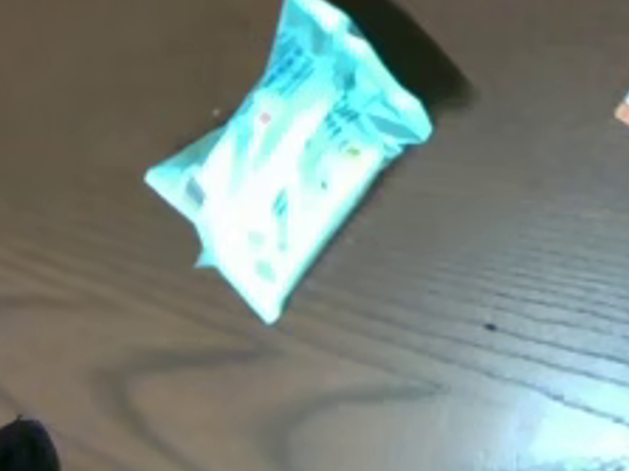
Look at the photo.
Question: For this image, determine the depth of the spot at pixel [286, 4]. Measure in inches.
Answer: 14.4

Question: Estimate the camera's range to the spot at pixel [77, 337]. Measure in inches.
Answer: 19.5

Question: What is the distance between the camera and the spot at pixel [455, 49], in inches?
Answer: 14.1

Question: is the spot at pixel [351, 356] further away than 30 in from cam
True or false?
Answer: False

Question: What is the depth value of the spot at pixel [458, 196], in inches?
Answer: 14.4

